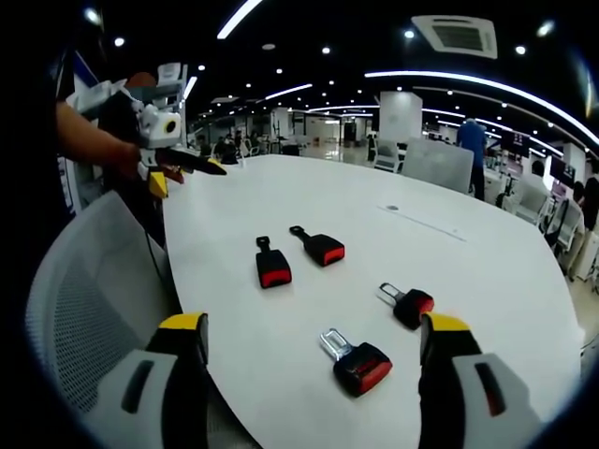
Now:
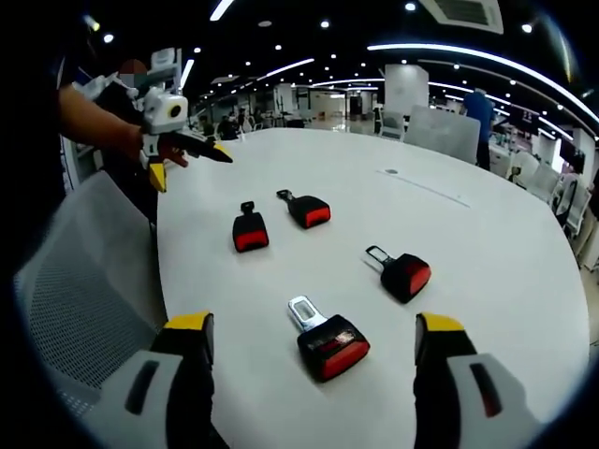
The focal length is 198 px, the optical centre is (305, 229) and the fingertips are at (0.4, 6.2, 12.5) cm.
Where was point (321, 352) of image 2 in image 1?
[358, 373]
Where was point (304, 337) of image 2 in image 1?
[340, 362]
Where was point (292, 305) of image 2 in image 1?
[323, 337]
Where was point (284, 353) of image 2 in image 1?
[318, 377]
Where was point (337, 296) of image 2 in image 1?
[359, 328]
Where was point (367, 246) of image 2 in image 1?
[380, 283]
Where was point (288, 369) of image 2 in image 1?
[324, 390]
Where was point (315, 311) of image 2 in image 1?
[344, 341]
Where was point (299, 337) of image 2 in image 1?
[335, 363]
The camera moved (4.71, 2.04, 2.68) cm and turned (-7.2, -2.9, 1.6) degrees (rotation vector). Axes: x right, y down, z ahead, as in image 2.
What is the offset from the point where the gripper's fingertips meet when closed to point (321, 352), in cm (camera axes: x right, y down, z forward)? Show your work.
In image 1: (358, 373)
Lens distortion: too large to triangulate
Estimated depth ≈ 12.9 cm
Right of the camera ≈ 1.2 cm
Down from the camera ≈ 9.3 cm
Offset = (right, down, depth) - fingertips = (1.2, 9.3, 12.9) - (0.4, 6.2, 12.5) = (0.8, 3.1, 0.4) cm
Between the fingers? no
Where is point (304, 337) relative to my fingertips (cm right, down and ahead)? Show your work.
In image 1: (340, 362)
Lens distortion: too large to triangulate
Estimated depth ≈ 14.4 cm
Right of the camera ≈ -0.1 cm
Down from the camera ≈ 8.7 cm
Offset = (right, down, depth) - fingertips = (-0.1, 8.7, 14.4) - (0.4, 6.2, 12.5) = (-0.5, 2.5, 1.9) cm
Between the fingers? no
